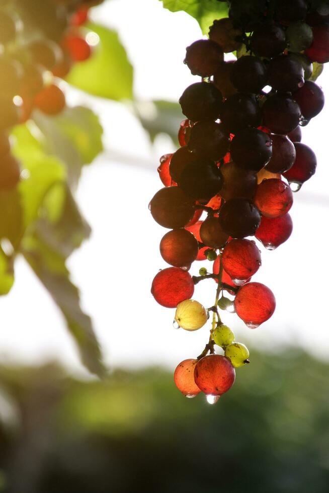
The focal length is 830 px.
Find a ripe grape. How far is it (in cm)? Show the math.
Position in the image: (254, 304)
Endpoints: (254, 282), (254, 328)
Apparent size = 328 - 282 = 46 px
Physical size: about 1.6 cm
Depth = focal length * physical size / apparent size = 830 * 1.6 / 46 = 28.9 cm
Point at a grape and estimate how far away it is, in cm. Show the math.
Position in the image: (171, 208)
Endpoints: (153, 197), (191, 218)
Apparent size = sqrt((191 - 153)^2 + (218 - 197)^2) = 43 px
Physical size: about 1.6 cm
Depth = focal length * physical size / apparent size = 830 * 1.6 / 43 = 30.9 cm
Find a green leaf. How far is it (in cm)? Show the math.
Position in the image: (65, 299)
Endpoints: (31, 235), (103, 374)
Apparent size = sqrt((103 - 31)^2 + (374 - 235)^2) = 157 px
Physical size: about 8.5 cm
Depth = focal length * physical size / apparent size = 830 * 8.5 / 157 = 44.9 cm
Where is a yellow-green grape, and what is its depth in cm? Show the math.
Position in the image: (190, 315)
Endpoints: (176, 310), (206, 320)
Apparent size = sqrt((206 - 176)^2 + (320 - 310)^2) = 32 px
Physical size: about 1.2 cm
Depth = focal length * physical size / apparent size = 830 * 1.2 / 32 = 31.1 cm
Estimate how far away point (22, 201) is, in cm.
42.2
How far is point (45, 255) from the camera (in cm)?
47.9
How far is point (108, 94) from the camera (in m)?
0.540
